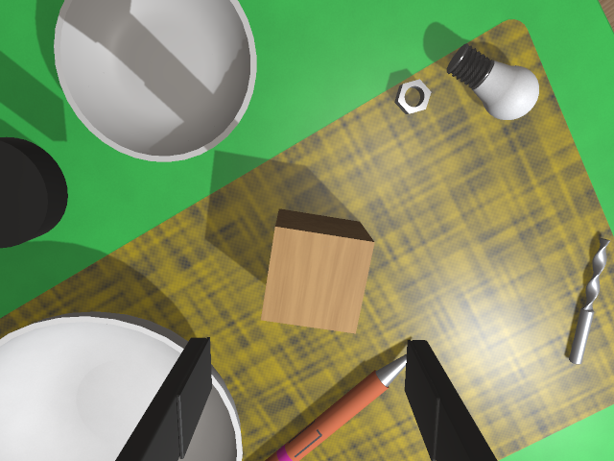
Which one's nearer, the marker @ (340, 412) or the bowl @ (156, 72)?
bowl
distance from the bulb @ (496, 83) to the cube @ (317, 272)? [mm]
131
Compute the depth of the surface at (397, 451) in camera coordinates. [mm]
291
